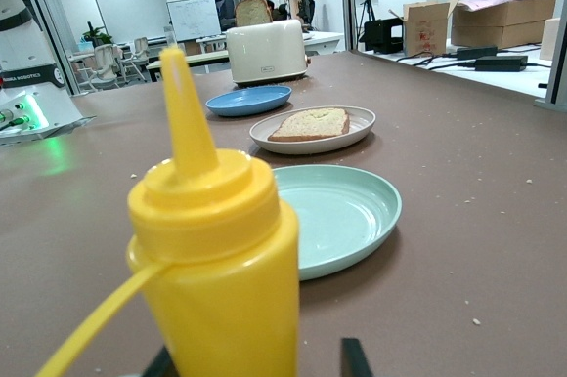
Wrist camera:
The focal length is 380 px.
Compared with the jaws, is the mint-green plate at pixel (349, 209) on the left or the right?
right
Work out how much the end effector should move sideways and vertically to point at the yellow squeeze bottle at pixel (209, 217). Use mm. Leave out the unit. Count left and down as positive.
9, -68
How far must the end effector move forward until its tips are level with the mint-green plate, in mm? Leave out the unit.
214
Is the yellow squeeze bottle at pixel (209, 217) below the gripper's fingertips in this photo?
no
